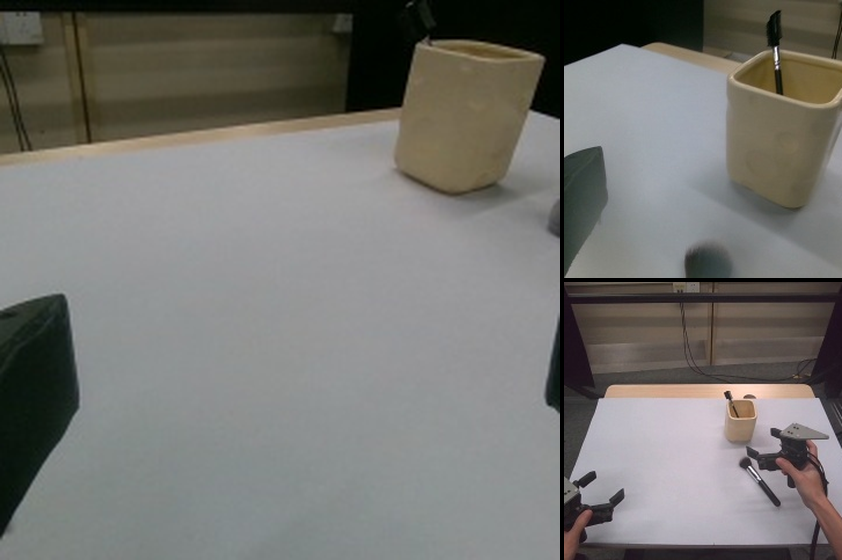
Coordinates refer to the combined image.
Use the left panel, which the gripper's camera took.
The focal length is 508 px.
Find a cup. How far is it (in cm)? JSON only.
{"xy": [467, 113], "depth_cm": 38.5}
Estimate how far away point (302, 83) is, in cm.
179.1
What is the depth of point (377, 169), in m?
0.47
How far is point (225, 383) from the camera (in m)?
0.23
